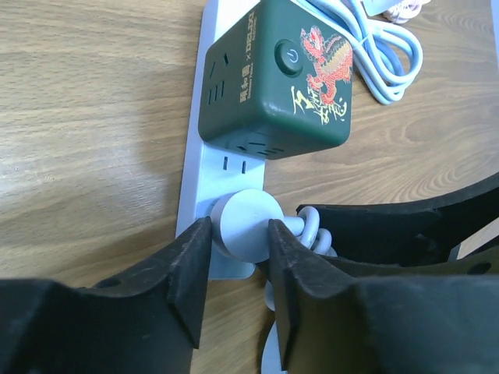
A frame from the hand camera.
Does the end effector have to travel left to line up with the white power strip at pixel (215,173)? Yes.
how far ahead of the gripper tips is the white power strip at pixel (215,173) along its axis
In meters, please. 0.034
